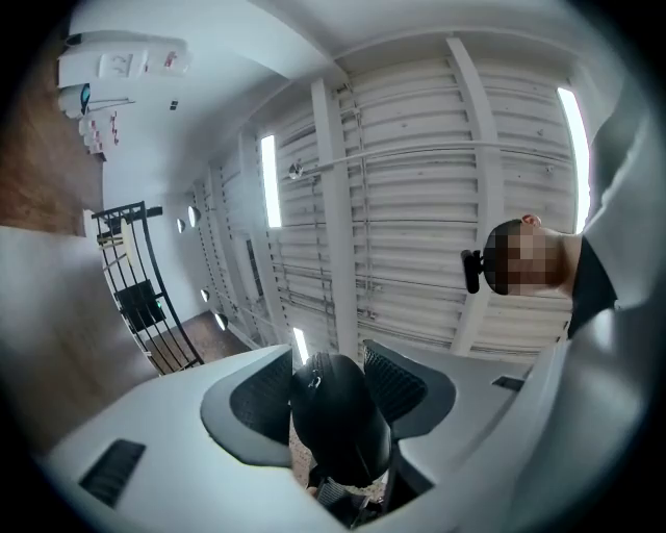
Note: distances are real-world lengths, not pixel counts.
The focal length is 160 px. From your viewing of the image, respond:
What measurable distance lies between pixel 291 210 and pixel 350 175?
3.680 feet

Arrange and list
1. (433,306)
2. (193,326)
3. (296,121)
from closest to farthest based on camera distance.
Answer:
(433,306) < (296,121) < (193,326)

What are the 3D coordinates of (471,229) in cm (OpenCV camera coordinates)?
(144.7, -32.6, 124.8)

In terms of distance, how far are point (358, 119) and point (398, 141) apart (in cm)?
57.5

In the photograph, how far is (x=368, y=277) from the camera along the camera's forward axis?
81.86 inches

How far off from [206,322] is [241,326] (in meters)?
1.877

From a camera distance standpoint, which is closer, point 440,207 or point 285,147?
point 440,207

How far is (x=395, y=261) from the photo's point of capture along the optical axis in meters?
1.814

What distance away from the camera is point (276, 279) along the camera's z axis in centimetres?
328.5

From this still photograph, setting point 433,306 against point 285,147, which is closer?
point 433,306

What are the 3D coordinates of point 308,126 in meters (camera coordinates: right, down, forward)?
(-0.302, -1.947, 1.825)

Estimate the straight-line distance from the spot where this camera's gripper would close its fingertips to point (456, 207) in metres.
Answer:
1.827

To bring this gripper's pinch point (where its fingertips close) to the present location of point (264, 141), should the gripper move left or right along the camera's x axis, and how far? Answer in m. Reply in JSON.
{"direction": "left", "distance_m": 0.801}

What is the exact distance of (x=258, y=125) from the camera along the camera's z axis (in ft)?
7.072

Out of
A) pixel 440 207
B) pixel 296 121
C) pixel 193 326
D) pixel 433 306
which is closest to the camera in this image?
pixel 440 207

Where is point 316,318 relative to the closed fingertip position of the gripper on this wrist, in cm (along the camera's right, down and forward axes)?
(-25.5, 104.5, 281.6)

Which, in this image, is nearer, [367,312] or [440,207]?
[440,207]

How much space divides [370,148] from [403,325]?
2.330 metres

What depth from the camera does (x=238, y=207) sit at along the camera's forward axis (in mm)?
3341

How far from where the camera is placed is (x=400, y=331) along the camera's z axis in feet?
6.739

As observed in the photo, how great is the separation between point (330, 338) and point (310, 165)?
306.6 cm

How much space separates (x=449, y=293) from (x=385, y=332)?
3.642 feet

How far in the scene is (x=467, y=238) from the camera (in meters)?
1.297

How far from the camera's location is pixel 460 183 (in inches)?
46.56

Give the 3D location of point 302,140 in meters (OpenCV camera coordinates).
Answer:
(-0.403, -1.802, 1.955)

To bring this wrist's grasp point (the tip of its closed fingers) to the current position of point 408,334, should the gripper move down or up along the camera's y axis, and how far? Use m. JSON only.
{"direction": "down", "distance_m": 1.003}

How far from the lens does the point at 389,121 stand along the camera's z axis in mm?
1330
